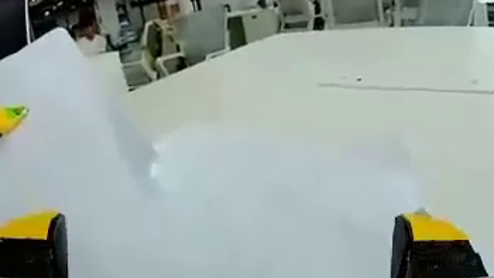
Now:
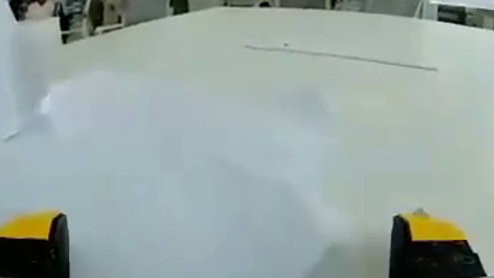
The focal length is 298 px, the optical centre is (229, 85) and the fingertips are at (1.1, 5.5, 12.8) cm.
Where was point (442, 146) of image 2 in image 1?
out of view
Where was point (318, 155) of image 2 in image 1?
[402, 194]
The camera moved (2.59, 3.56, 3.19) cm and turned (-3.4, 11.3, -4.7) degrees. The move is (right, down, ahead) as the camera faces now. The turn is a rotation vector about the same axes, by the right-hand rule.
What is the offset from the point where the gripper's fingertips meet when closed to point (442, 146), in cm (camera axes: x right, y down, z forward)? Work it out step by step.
Same point in image 1: out of view, so can't triangulate
Estimated depth ≈ 17.6 cm
Right of the camera ≈ 15.8 cm
Down from the camera ≈ 4.5 cm
From the fingertips = (right, down, depth) − fingertips = (15.8, 4.5, 17.6) − (1.1, 5.5, 12.8) = (14.7, -1.0, 4.8) cm
Between the fingers? no
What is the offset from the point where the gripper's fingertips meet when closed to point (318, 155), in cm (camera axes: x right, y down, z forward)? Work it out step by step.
Same point in image 1: (402, 194)
Lens distortion: too large to triangulate
Estimated depth ≈ 18.7 cm
Right of the camera ≈ 5.9 cm
Down from the camera ≈ 4.7 cm
From the fingertips = (right, down, depth) − fingertips = (5.9, 4.7, 18.7) − (1.1, 5.5, 12.8) = (4.8, -0.8, 5.9) cm
Between the fingers? no
